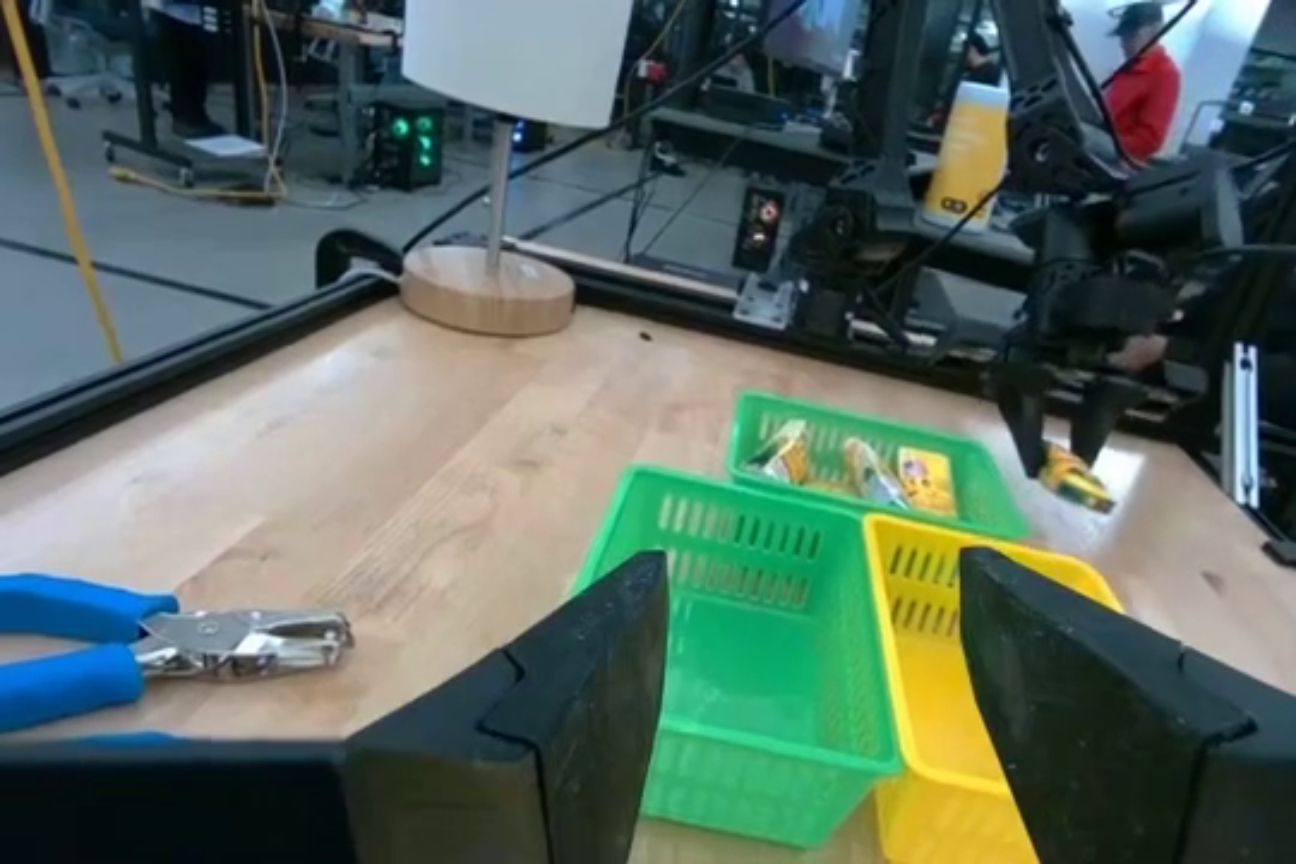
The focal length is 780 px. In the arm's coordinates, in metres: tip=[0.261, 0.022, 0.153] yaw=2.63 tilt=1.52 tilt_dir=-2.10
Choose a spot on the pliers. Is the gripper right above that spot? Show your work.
Pliers: at (157, 644)
Where the gripper would land: below the image
Gap right in the image: about -0.183 m
Gap up in the image: about 0.120 m
Image right, in the arm's axes = (cos(yaw), sin(yaw)) = (cos(2.63), sin(2.63)) = (-0.872, 0.490)
Image up, in the arm's axes = (-sin(yaw), cos(yaw)) = (-0.490, -0.872)
Move = gap right * image right + gap up * image up = -0.183 * (-0.872, 0.490) + 0.120 * (-0.490, -0.872) = (0.101, -0.194) m
New position = tip + move = (0.261, 0.022) + (0.101, -0.194) = (0.362, -0.172) m
Length of the move = sqrt(0.101^2 + (-0.194)^2) = 0.219 m
Lined up (within 0.02 m)? 0.219 >= 0.02, so no
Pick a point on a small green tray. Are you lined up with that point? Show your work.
Small green tray: at (987, 507)
Where the gripper would land: below the image
Gap right in the image: about 0.148 m
Gap up in the image: about 0.274 m
Image right, in the arm's axes = (cos(yaw), sin(yaw)) = (cos(2.63), sin(2.63)) = (-0.872, 0.490)
Image up, in the arm's axes = (-sin(yaw), cos(yaw)) = (-0.490, -0.872)
Move = gap right * image right + gap up * image up = 0.148 * (-0.872, 0.490) + 0.274 * (-0.490, -0.872) = (-0.263, -0.166) m
New position = tip + move = (0.261, 0.022) + (-0.263, -0.166) = (-0.002, -0.144) m
Length of the move = sqrt((-0.263)^2 + (-0.166)^2) = 0.311 m
Lined up (within 0.02 m)? 0.311 >= 0.02, so no
